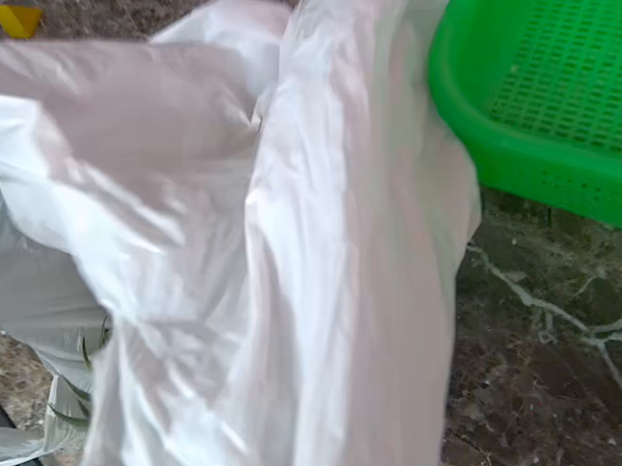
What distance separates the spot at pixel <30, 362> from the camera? 33.4 centimetres
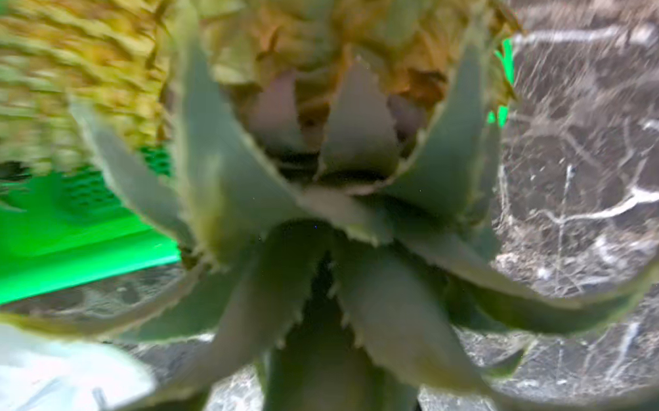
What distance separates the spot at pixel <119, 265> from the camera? 25.2 centimetres
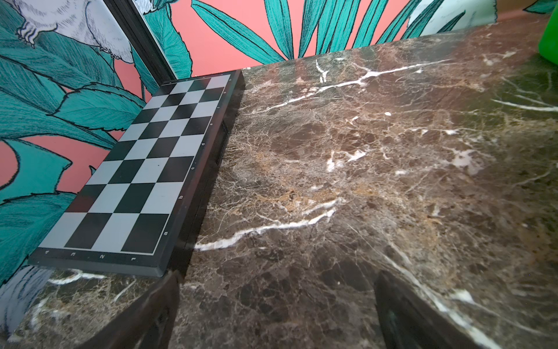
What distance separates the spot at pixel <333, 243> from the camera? 15.8 centimetres
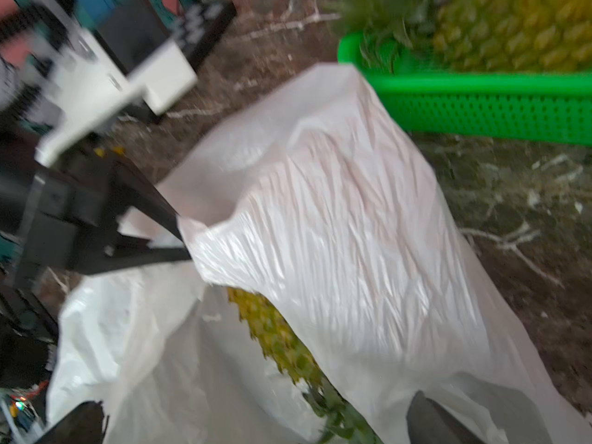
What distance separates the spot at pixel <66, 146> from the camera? 14.9 centimetres
